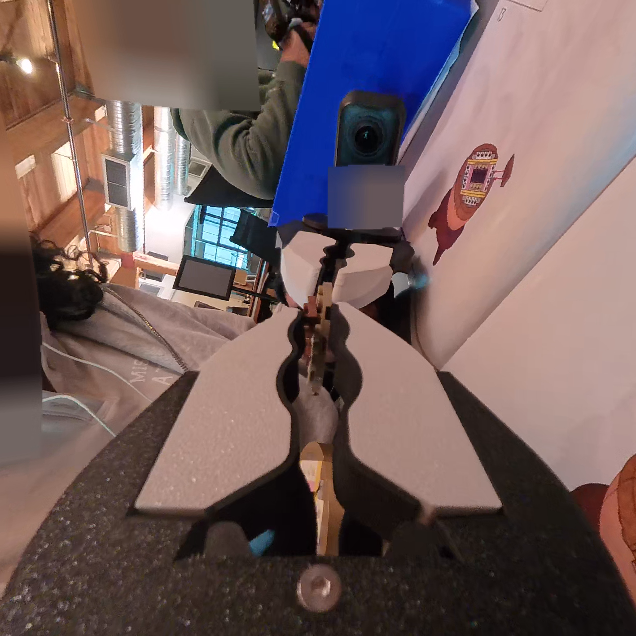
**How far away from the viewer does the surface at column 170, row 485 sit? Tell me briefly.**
The estimated depth of the surface at column 170, row 485 from the camera is 65 millimetres.

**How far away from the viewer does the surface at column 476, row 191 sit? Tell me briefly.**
The estimated depth of the surface at column 476, row 191 from the camera is 210 millimetres.

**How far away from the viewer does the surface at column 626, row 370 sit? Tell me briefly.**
The estimated depth of the surface at column 626, row 370 from the camera is 107 millimetres.

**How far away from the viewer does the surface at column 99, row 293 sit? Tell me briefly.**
The estimated depth of the surface at column 99, row 293 from the camera is 323 millimetres.

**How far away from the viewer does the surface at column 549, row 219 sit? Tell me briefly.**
The estimated depth of the surface at column 549, row 219 from the camera is 149 millimetres.

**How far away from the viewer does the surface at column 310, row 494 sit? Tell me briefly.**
The estimated depth of the surface at column 310, row 494 from the camera is 164 millimetres.

